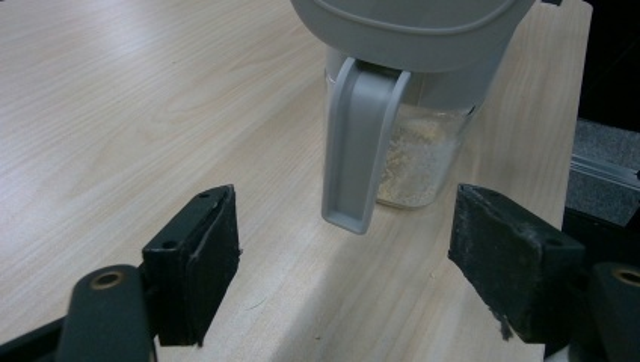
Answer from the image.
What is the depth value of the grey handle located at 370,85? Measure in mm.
110 millimetres
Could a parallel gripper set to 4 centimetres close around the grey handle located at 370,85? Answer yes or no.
Yes
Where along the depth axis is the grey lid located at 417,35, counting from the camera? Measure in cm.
9.5 centimetres
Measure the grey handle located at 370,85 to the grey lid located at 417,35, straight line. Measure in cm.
2.1 centimetres
